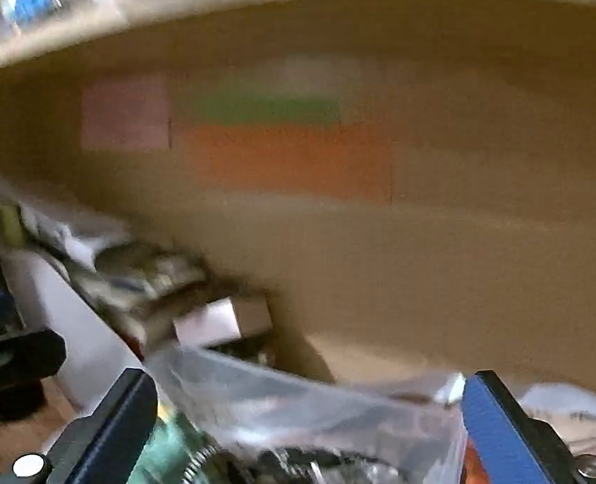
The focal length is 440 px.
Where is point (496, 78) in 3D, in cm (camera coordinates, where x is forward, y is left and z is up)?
(29.8, -15.3, 13.0)

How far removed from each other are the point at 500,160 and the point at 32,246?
1.439 ft

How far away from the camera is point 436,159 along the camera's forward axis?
1.117 ft

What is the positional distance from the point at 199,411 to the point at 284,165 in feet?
0.793

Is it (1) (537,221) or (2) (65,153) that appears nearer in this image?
(1) (537,221)

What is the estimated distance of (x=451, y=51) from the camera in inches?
12.05

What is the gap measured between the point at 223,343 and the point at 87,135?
312 mm

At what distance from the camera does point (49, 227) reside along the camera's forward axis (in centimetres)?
36.5

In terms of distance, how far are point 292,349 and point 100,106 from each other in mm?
360

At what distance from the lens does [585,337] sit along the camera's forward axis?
0.322m

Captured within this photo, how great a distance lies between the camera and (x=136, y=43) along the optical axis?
24.7 cm

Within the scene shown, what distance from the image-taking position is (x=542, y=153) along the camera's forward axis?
30.1 cm

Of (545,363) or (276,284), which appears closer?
(545,363)

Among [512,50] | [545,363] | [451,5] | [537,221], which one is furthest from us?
[545,363]

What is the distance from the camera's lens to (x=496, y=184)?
12.80 inches

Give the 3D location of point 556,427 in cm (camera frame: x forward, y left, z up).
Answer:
(34.9, -25.7, -18.3)

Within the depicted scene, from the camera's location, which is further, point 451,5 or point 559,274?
point 559,274

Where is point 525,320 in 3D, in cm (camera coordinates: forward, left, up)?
(34.5, -20.2, -6.8)

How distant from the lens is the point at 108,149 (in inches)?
18.86

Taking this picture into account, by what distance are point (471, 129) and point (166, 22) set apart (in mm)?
243

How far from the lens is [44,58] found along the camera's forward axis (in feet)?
0.801

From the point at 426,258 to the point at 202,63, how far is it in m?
0.283

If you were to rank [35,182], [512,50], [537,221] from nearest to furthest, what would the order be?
[512,50] → [537,221] → [35,182]
